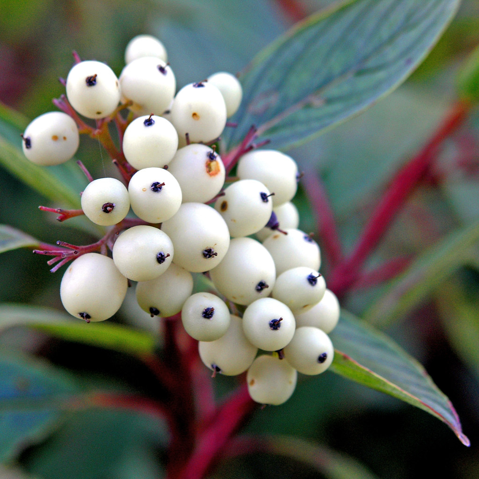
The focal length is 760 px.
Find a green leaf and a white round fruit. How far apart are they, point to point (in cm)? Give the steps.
Green leaf: at (388, 369), depth ≈ 9.3 cm
White round fruit: at (198, 236), depth ≈ 8.1 cm
Difference in the image plane ≈ 2.8 cm
Depth difference = 9.3 - 8.1 = 1.2 cm
Straight-line distance = √(difference in the image plane² + depth difference²) = √(2.8² + 1.2²) = 3.0 cm
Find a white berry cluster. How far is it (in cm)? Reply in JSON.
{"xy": [195, 225], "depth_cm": 8.1}
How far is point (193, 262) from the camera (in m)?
0.082
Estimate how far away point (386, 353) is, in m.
0.097
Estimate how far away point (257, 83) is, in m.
0.117
